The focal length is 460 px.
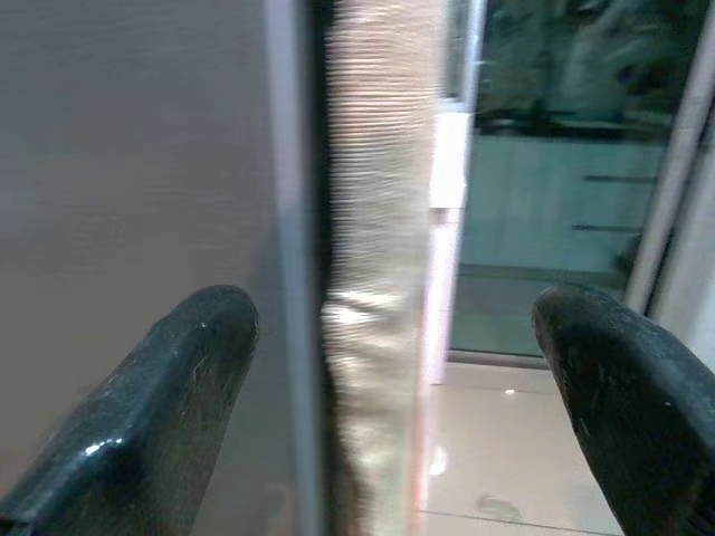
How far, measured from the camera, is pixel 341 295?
0.579 feet

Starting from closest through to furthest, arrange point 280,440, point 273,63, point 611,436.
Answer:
point 611,436 < point 273,63 < point 280,440

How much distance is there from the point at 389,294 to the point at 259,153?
0.077 m

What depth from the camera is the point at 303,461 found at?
0.210 meters

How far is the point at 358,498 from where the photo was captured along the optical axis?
213mm

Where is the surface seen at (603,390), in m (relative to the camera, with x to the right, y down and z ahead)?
(0.039, 0.020, 0.074)

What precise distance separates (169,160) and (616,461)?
158mm

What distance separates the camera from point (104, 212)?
17.5 cm

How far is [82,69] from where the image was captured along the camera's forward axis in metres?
0.153

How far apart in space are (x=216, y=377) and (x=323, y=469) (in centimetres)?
15.7

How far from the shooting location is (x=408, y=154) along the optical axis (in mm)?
175

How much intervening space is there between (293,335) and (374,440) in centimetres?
6.4

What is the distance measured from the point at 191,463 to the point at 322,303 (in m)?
0.112

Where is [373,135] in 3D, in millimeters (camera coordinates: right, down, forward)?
(4, -47, 163)

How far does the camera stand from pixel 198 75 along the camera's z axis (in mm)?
149

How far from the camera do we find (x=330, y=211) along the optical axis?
0.549 feet

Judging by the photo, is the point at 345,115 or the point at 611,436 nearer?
the point at 611,436

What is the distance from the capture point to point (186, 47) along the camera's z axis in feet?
0.479

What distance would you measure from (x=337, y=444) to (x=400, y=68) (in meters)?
0.158

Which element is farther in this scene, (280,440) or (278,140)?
(280,440)

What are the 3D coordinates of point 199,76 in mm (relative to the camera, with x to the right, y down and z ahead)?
(-54, -62, 149)

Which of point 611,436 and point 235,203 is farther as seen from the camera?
point 235,203

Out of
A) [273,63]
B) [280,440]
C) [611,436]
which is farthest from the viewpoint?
[280,440]
